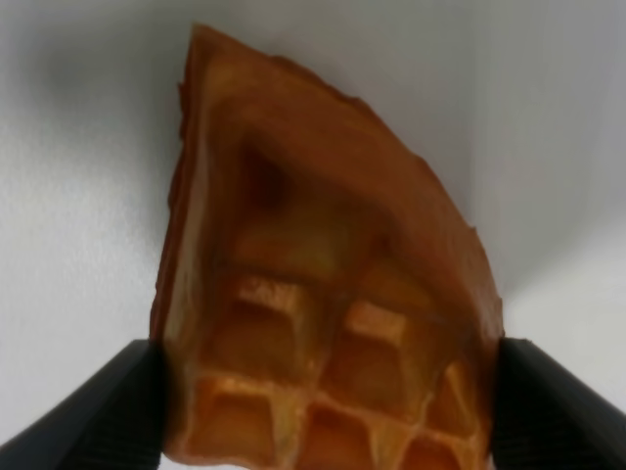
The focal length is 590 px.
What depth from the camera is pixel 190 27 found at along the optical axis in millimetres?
106

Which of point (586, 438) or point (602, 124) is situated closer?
point (586, 438)

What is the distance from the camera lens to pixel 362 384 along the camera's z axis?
0.098 metres

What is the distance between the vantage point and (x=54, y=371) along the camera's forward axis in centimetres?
13.7

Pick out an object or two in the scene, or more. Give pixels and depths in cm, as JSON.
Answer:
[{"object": "waffle", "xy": [323, 323], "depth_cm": 9.5}]

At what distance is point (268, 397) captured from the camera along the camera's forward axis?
0.098 metres

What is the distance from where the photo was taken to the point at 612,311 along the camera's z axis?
141 mm

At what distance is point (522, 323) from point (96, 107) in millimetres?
105

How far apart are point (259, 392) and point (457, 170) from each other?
0.196 ft

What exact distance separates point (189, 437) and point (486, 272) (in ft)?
0.228

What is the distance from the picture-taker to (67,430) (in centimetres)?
8.1

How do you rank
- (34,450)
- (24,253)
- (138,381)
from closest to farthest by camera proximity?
(34,450), (138,381), (24,253)

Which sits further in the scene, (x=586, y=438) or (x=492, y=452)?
(x=492, y=452)

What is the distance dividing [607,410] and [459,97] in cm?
6.1

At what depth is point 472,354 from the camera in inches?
3.96

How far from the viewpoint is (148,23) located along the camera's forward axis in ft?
0.349

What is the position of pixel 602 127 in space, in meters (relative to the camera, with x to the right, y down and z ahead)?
(0.058, -0.022, 0.121)

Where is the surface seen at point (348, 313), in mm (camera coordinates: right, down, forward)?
(5, 12, 95)
